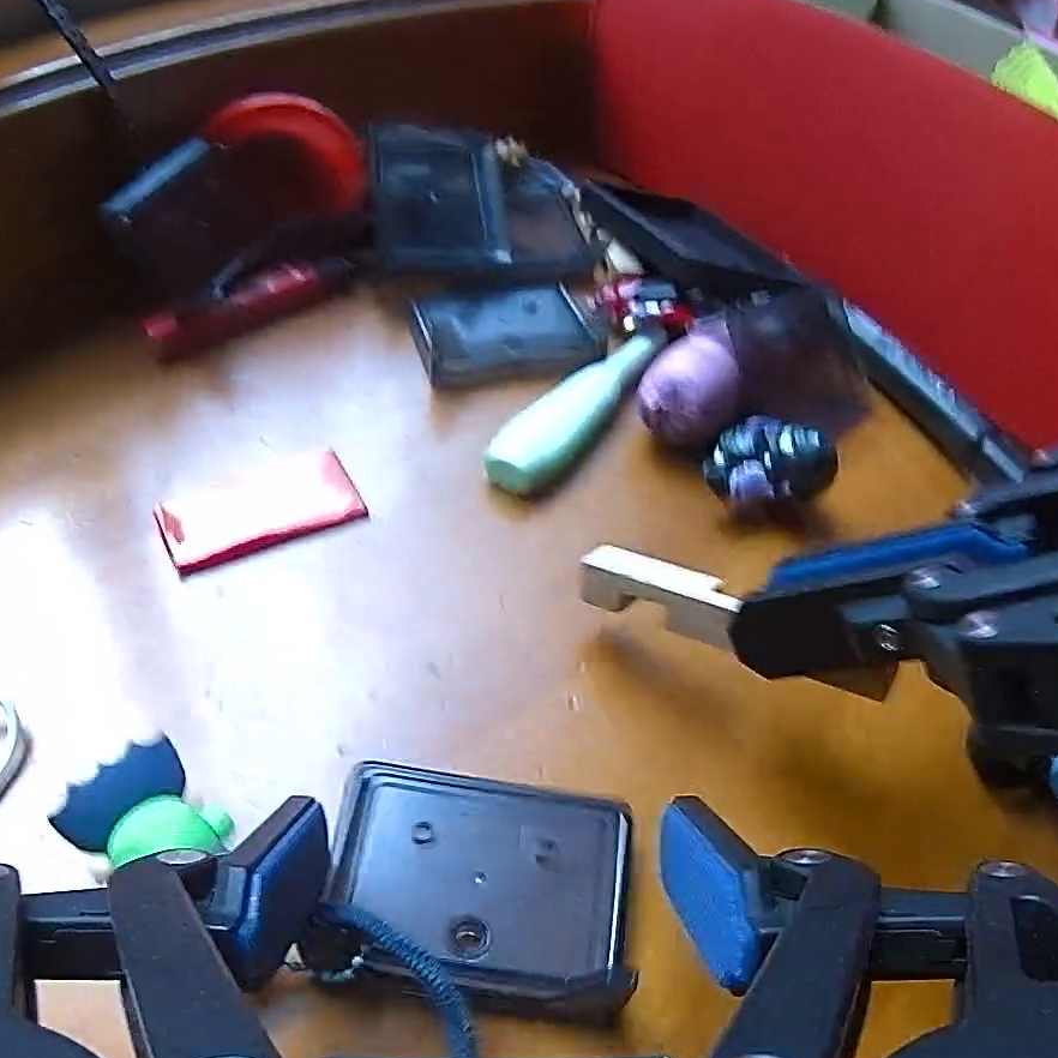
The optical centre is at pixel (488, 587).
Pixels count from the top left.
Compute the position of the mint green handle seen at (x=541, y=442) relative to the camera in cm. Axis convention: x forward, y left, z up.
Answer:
(25.6, -1.2, 4.6)
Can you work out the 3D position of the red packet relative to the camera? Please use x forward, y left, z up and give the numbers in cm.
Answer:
(24.8, 5.7, 2.9)
